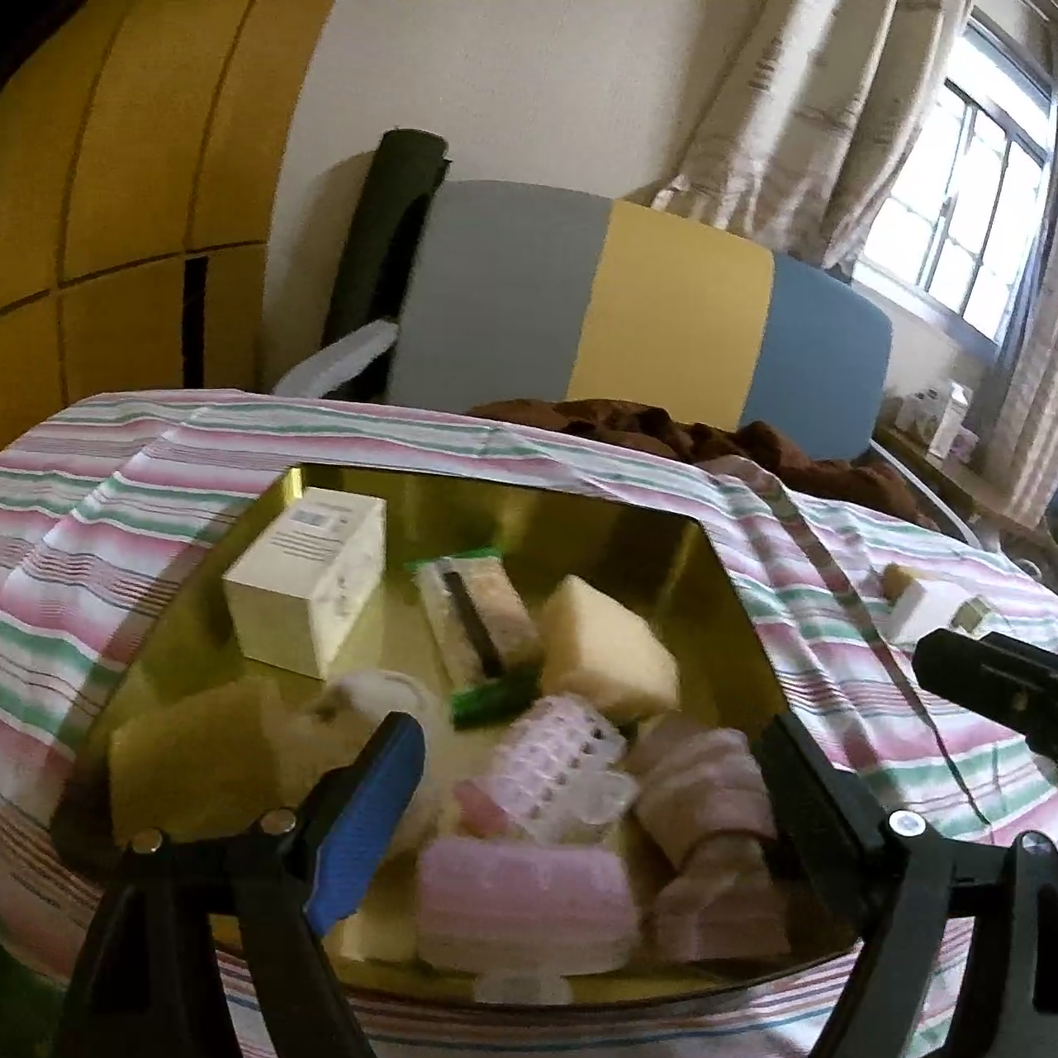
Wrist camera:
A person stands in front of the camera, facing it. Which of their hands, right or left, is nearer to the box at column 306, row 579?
Right

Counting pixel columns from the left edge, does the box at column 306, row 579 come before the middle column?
Yes

